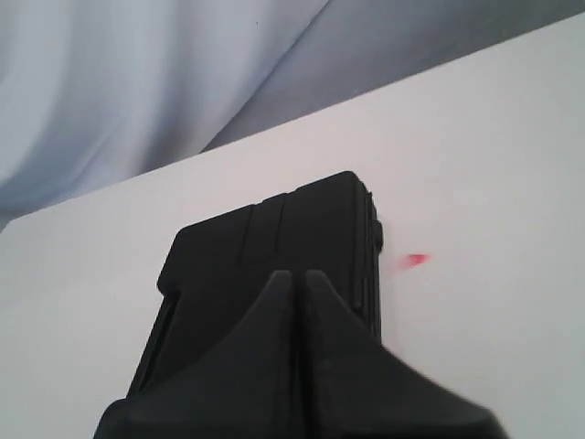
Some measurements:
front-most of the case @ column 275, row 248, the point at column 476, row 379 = point at column 476, row 379
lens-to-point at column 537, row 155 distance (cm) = 38.6
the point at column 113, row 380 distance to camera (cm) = 45.9
